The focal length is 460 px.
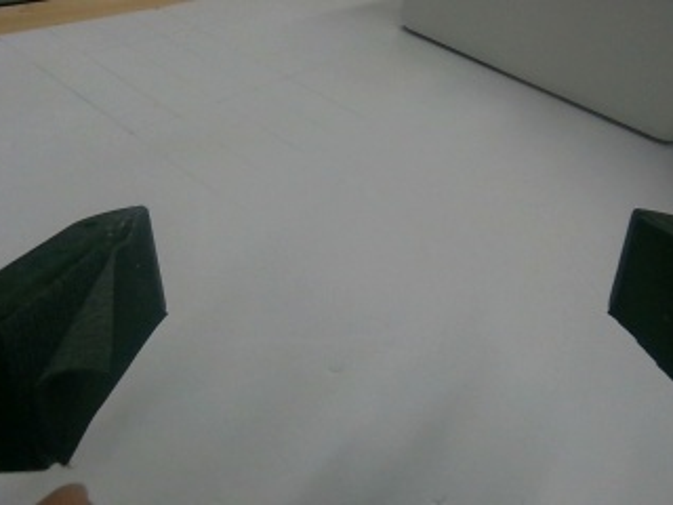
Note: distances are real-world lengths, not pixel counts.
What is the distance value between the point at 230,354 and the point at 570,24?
15.08 inches

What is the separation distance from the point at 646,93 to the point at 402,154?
231mm

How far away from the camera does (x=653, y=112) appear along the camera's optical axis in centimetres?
36.7

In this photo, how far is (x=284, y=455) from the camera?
0.17 metres

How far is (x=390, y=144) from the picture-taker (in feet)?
1.02

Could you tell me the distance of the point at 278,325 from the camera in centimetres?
20.8

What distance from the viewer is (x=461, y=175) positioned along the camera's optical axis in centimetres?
29.9

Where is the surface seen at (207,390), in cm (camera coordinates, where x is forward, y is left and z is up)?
(18.3, 5.1, -5.5)

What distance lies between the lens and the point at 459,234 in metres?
0.26

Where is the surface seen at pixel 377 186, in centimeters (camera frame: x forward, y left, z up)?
(28.2, -2.6, 4.1)

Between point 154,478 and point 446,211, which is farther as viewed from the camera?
point 446,211

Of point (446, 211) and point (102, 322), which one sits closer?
point (102, 322)

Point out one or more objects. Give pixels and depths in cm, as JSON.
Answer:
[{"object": "bin", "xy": [594, 51], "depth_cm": 37.2}]

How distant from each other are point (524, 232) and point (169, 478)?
0.22 metres

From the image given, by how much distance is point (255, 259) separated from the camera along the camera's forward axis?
23.1 cm

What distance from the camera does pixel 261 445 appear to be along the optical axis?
0.563 feet

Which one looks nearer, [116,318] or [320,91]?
[116,318]

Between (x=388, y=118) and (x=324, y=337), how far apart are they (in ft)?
0.63
